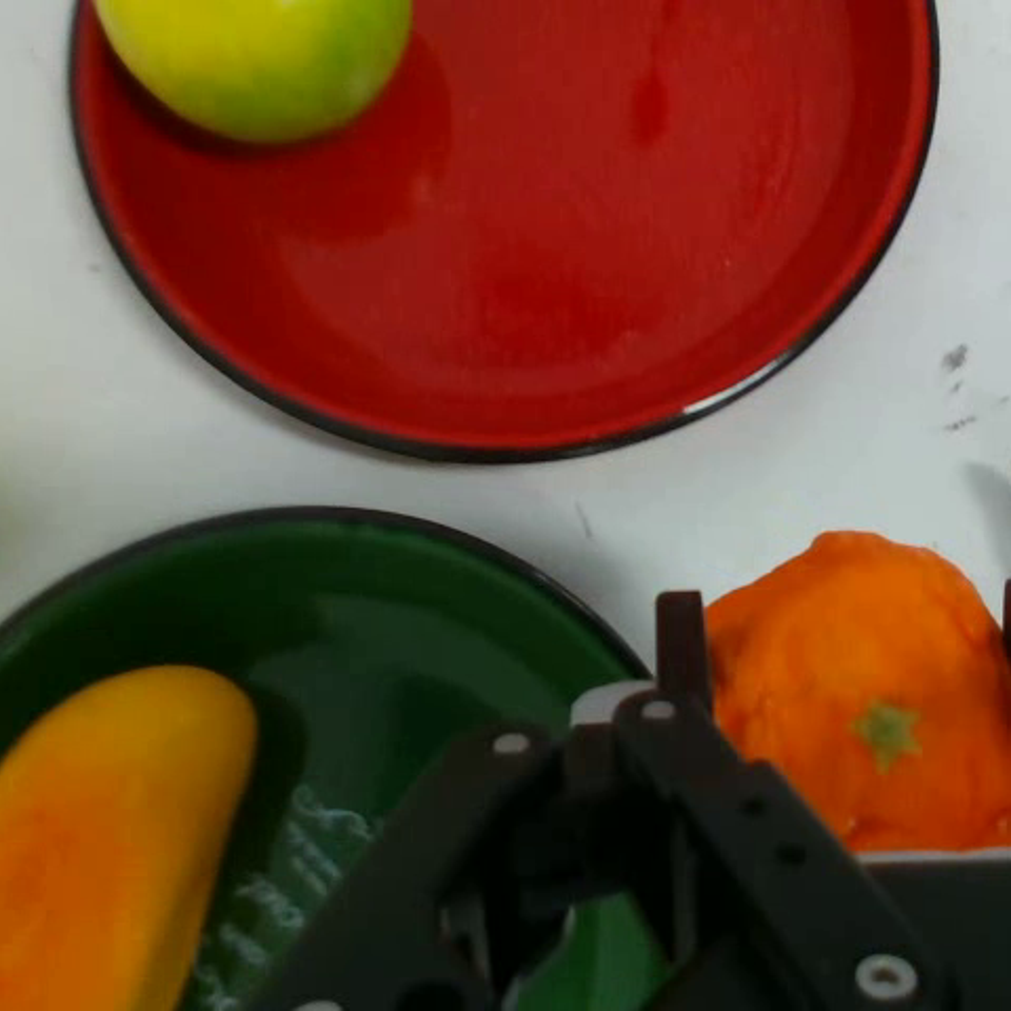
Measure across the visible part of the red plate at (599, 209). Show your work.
Actual span ~ 21.1 cm
Opposite edges: (108, 230), (894, 230)
Apparent span = 894 - 108 = 786 px
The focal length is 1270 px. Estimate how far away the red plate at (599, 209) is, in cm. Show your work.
Depth = focal length * actual span / apparent span = 1270 * 21.1 / 786 = 34.1 cm
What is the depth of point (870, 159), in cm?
36.2
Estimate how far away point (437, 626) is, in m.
0.350
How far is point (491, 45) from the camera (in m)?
0.389
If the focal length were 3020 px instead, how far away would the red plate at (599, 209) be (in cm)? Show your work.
Depth = focal length * actual span / apparent span = 3020 * 21.1 / 786 = 81.1 cm
